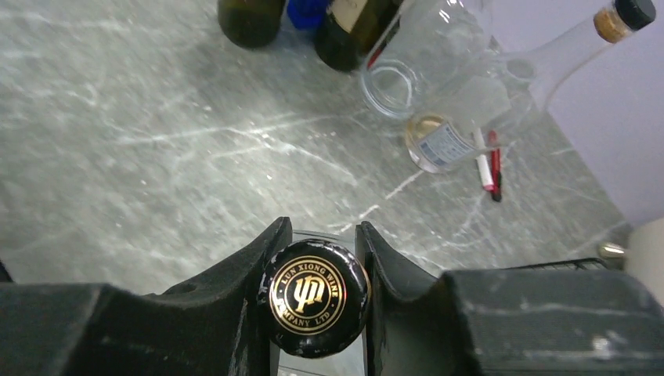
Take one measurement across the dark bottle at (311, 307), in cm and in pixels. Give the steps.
Real size ≈ 3.1 cm
Edges: (304, 356), (323, 240)
Apparent size = √((323 - 304)² + (356 - 240)²) = 118 px
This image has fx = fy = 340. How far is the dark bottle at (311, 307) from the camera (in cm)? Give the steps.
Distance = focal length · real size / apparent size = 340 · 3.1 / 118 = 8.9 cm
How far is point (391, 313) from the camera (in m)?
0.059
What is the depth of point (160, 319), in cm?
4.5
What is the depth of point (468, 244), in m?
0.438
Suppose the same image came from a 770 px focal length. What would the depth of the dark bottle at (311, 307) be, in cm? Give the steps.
Distance = focal length · real size / apparent size = 770 · 3.1 / 118 = 20.2 cm
